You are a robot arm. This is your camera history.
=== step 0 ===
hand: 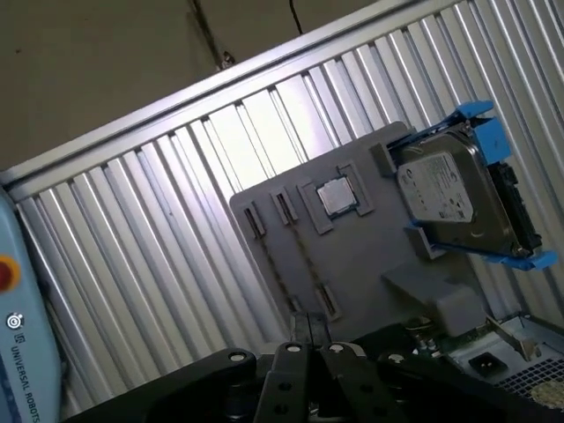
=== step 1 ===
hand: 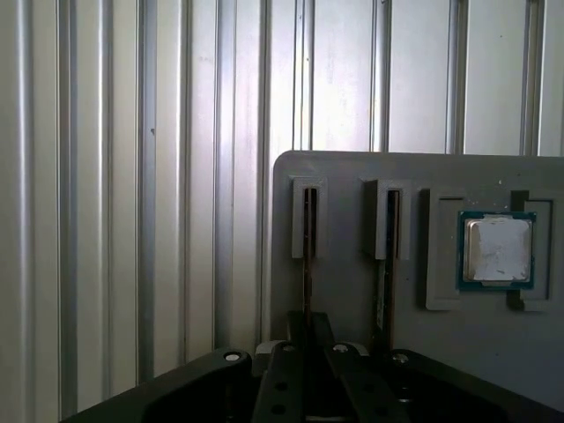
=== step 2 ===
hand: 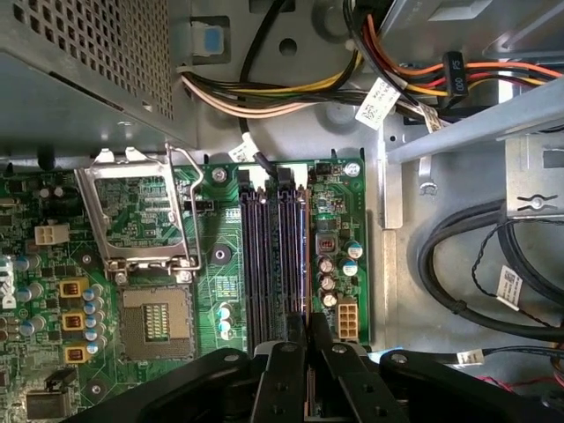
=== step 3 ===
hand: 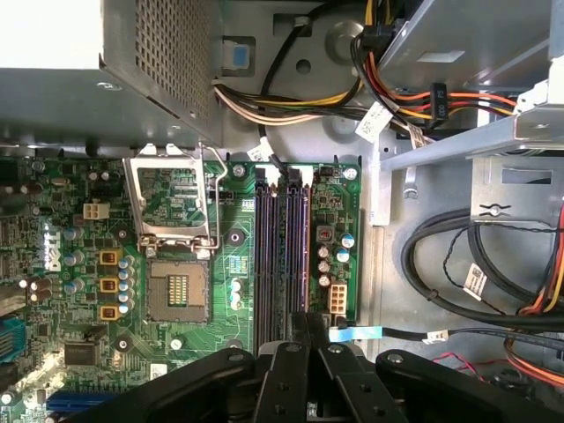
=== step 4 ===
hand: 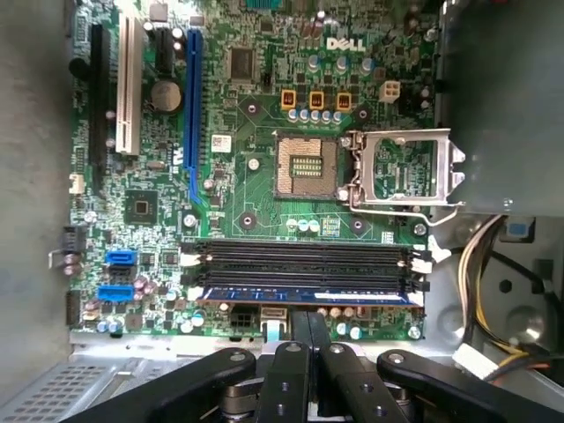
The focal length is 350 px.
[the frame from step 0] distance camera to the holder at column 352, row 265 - 14.7 inches
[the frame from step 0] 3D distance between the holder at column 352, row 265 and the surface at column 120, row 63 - 39.3 inches
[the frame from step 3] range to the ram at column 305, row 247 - 7.9 inches
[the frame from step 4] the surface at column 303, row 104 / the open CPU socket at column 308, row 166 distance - 1.7 inches
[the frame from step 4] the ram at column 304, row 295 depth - 8.7 inches
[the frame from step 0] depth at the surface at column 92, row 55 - 40.3 inches
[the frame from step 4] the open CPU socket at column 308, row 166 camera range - 9.2 inches
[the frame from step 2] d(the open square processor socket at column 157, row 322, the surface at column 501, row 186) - 8.3 inches
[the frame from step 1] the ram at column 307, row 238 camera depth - 6.4 inches
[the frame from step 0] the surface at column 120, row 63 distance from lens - 40.4 inches
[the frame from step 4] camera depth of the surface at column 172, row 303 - 9.3 inches
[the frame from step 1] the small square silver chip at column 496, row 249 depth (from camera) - 6.3 inches
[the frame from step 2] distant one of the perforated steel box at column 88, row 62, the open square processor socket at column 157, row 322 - The open square processor socket
